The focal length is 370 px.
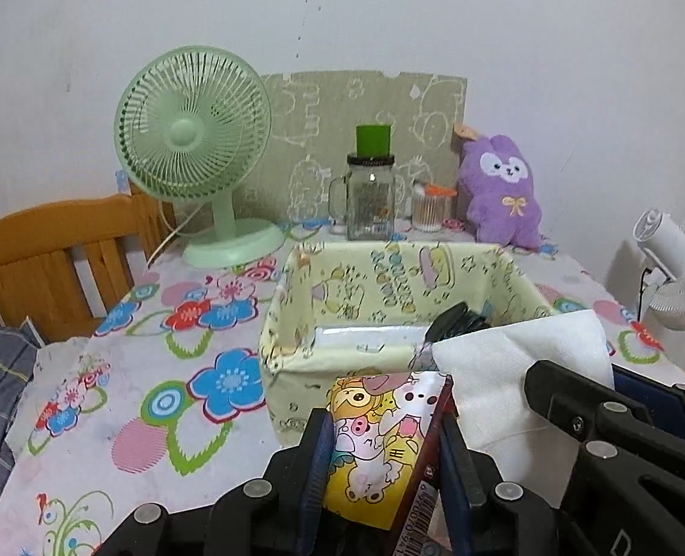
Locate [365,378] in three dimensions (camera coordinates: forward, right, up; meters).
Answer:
(0.128, 0.008, -0.036)

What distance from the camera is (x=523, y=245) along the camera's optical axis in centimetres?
57.0

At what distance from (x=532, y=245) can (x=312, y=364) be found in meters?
0.512

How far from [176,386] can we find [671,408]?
1.181ft

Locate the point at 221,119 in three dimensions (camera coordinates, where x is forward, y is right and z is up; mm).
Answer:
(410, -151, 198)

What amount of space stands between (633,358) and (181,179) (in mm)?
586

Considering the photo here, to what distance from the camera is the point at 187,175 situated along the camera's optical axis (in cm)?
43.9

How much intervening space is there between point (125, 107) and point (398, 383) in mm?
484

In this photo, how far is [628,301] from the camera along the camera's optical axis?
802mm

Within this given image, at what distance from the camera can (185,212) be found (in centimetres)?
68.7

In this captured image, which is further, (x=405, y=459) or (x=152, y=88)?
(x=152, y=88)

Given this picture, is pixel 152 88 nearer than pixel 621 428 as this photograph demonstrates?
No

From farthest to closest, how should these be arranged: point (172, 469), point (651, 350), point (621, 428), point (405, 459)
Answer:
1. point (651, 350)
2. point (172, 469)
3. point (405, 459)
4. point (621, 428)

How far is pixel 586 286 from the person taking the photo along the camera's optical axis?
0.457 metres

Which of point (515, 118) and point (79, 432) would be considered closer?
point (79, 432)

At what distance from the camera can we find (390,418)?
10.7 cm

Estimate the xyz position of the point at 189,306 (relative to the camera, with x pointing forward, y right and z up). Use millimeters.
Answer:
(444, -196, -32)

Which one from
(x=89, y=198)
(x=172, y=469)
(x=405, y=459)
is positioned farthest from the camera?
(x=89, y=198)

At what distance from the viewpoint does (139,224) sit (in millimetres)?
649

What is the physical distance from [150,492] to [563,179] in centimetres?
84.4

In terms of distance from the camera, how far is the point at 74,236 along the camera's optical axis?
656mm

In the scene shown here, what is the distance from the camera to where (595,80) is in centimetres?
55.9

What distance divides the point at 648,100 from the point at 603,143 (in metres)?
0.191
